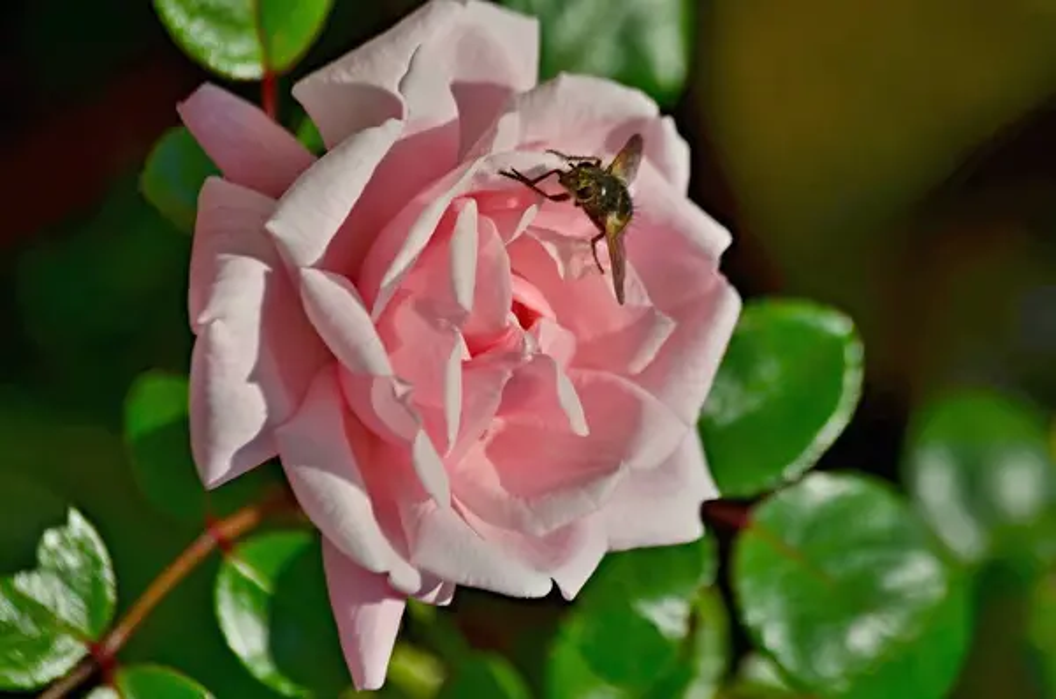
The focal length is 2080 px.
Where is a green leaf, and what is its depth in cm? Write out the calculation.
Location: (780, 395)
Endpoints: (727, 495), (824, 307)
Apparent size = √((824 - 727)² + (495 - 307)²) = 212 px
Actual size ≈ 2.0 cm
Distance = focal length × actual size / apparent size = 2080 × 2.0 / 212 = 19.6 cm
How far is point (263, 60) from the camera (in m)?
0.178
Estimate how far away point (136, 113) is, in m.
0.245
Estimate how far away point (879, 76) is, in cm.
26.5
